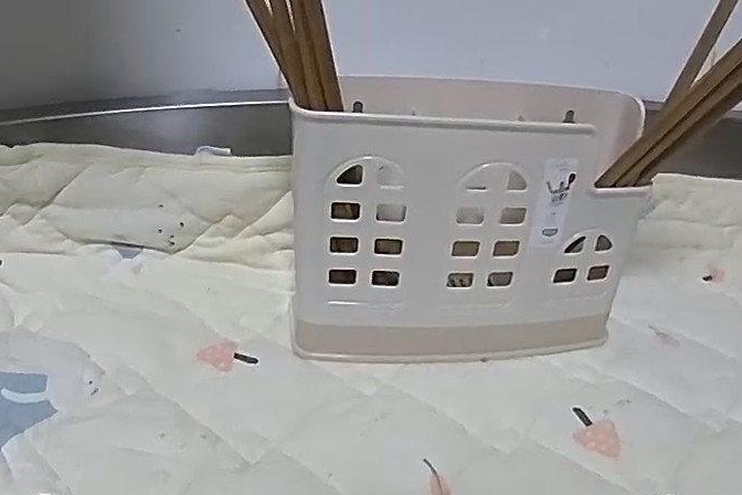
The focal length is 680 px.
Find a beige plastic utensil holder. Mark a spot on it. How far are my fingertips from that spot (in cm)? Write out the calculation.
Where the fingertips would meet: at (354, 488), depth ≈ 13.1 cm
Beige plastic utensil holder: at (456, 229), depth ≈ 33.4 cm
Forward = object depth - fingertip depth = 33.4 - 13.1 = 20.3 cm
Right of the fingertips ≈ 5.0 cm
Down from the fingertips ≈ -7.5 cm
Distance = √(forward² + right² + down²) = √(20.3² + 5.0² + (-7.5)²) = 22.2 cm
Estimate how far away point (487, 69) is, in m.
0.435
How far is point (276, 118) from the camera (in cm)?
40.0
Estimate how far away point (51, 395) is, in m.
0.324
